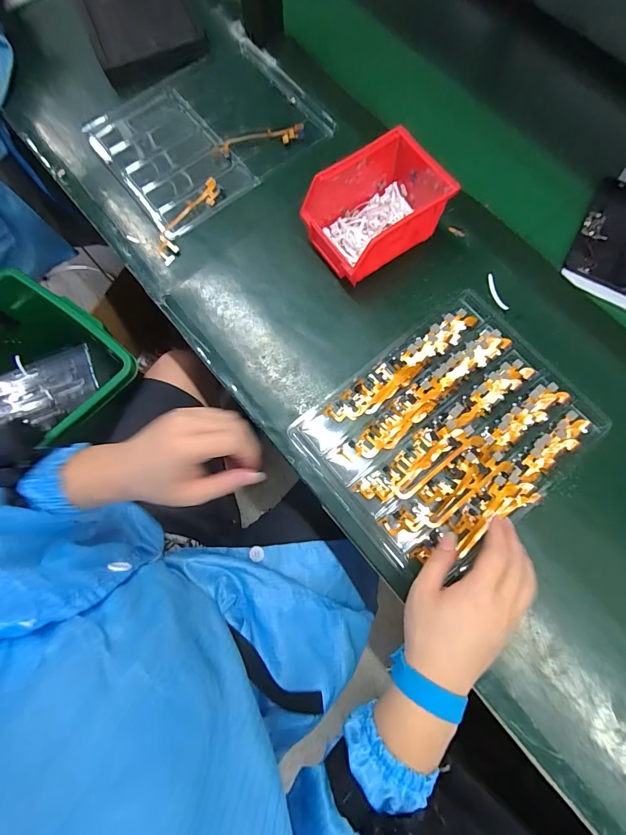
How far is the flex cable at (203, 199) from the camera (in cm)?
47.2
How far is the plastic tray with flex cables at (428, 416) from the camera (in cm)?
40.3
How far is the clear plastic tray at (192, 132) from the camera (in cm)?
51.4
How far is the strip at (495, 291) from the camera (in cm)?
43.6
